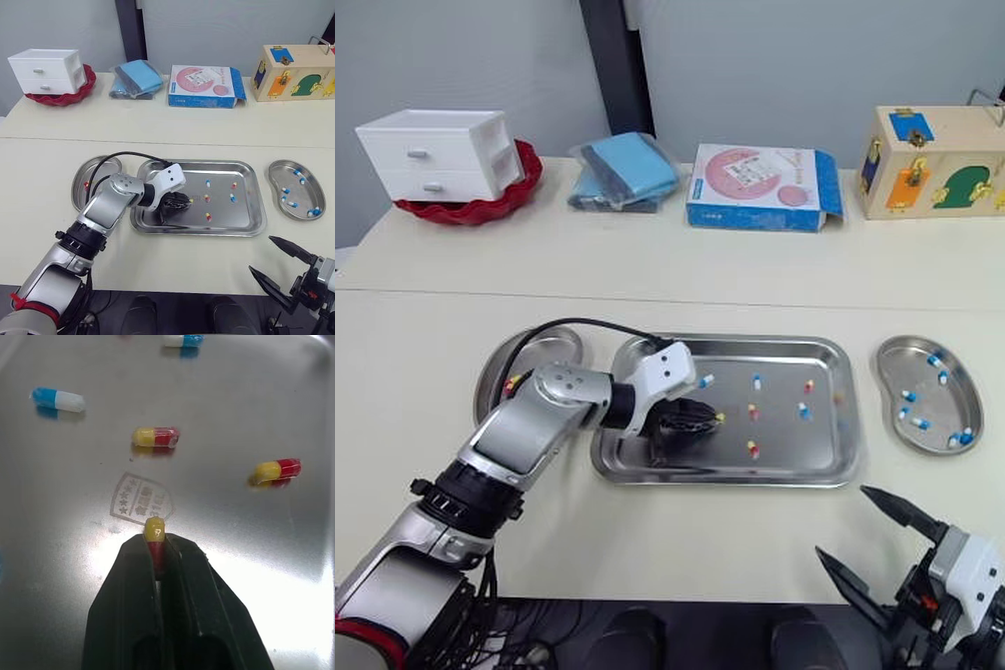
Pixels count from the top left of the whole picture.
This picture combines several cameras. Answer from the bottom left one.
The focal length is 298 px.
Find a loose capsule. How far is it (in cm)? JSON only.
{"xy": [56, 399], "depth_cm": 12.7}
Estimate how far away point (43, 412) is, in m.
0.131
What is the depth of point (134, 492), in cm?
11.6
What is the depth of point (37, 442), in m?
0.124
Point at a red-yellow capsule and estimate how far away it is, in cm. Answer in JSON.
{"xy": [152, 530], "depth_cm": 10.4}
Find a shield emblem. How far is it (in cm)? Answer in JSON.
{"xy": [143, 496], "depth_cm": 11.6}
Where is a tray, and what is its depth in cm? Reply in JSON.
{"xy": [263, 380], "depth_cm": 14.7}
